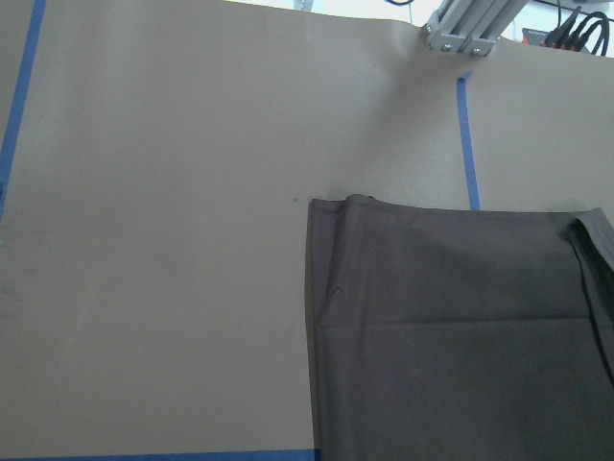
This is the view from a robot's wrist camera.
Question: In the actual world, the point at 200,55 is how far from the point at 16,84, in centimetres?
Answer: It's about 15.3 cm.

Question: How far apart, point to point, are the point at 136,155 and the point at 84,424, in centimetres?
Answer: ~20.6 cm

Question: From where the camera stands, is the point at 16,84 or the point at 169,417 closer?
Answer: It's the point at 169,417.

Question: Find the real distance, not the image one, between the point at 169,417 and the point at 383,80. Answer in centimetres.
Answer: About 35.2 cm, straight-line.

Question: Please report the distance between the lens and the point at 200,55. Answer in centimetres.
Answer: 40.9 cm.

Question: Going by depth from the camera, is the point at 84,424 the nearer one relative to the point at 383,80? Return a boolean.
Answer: true

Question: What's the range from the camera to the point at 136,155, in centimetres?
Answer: I'd estimate 36.8 cm.

